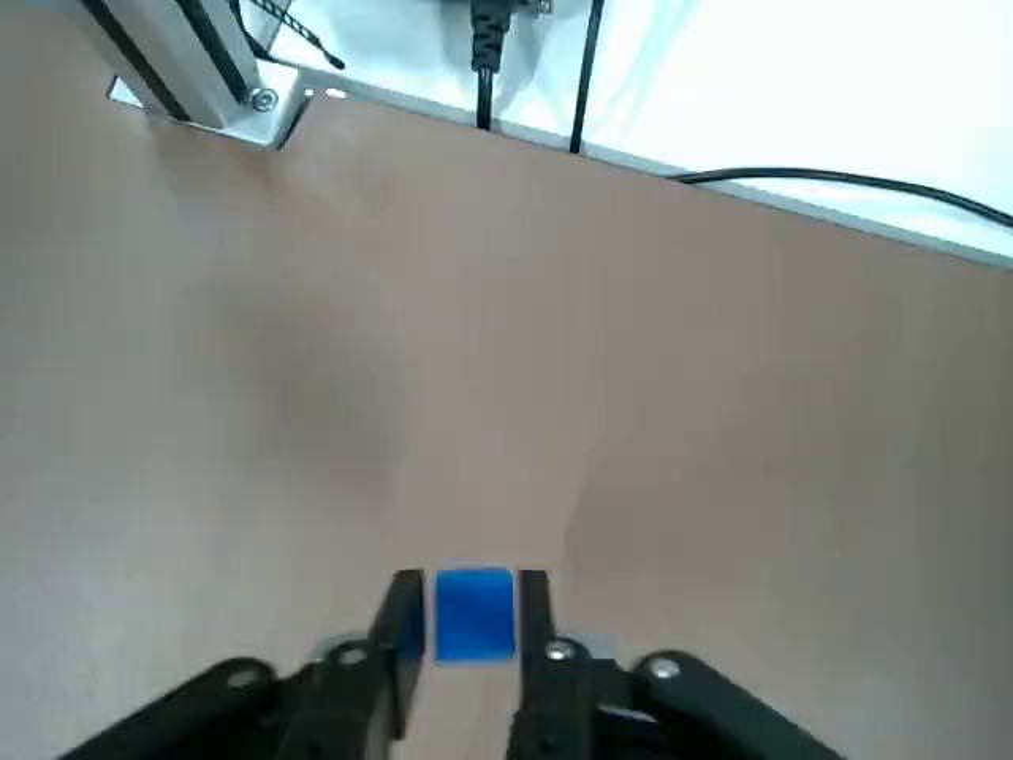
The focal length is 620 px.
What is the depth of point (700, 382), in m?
0.250
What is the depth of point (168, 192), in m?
0.258
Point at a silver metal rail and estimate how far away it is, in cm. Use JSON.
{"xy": [192, 72], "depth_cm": 23.3}
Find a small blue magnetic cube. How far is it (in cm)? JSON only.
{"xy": [472, 611], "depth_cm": 14.6}
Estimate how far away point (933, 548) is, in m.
0.239
